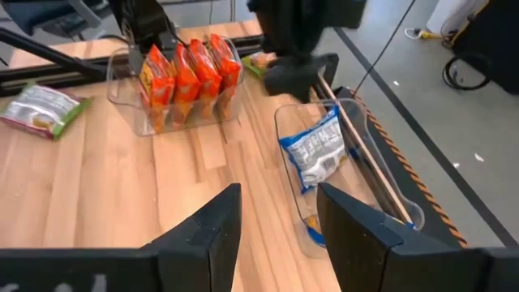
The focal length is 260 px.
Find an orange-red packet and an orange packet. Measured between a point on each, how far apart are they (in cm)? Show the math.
Orange-red packet: at (229, 66), depth ≈ 52.5 cm
Orange packet: at (208, 75), depth ≈ 51.1 cm
Gap across the image ≈ 4.7 cm
Depth gap = 52.5 - 51.1 = 1.4 cm
Total distance = √(gap across the image² + depth gap²) = √(4.7² + 1.4²) = 4.9 cm
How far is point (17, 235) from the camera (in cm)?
42.9
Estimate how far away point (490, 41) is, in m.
1.789
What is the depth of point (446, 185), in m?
1.456
